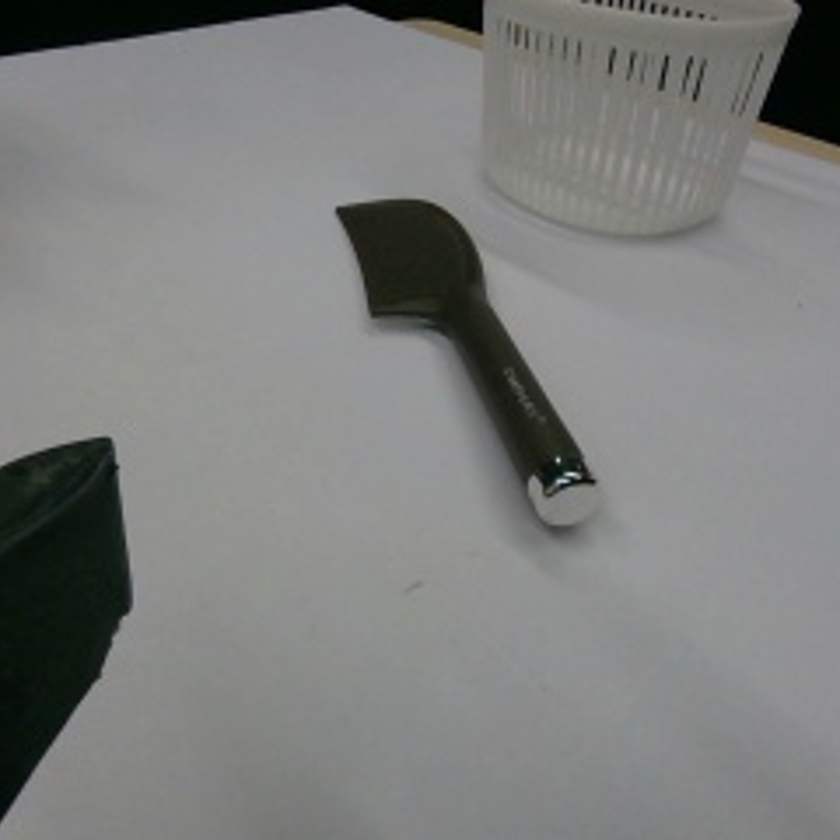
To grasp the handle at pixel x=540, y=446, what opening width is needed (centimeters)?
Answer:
Width-wise, the handle at pixel x=540, y=446 comes in at 1.6 centimetres.
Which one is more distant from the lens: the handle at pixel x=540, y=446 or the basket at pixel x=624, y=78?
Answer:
In this photo, of the handle at pixel x=540, y=446 and the basket at pixel x=624, y=78, the more distant one is the basket.
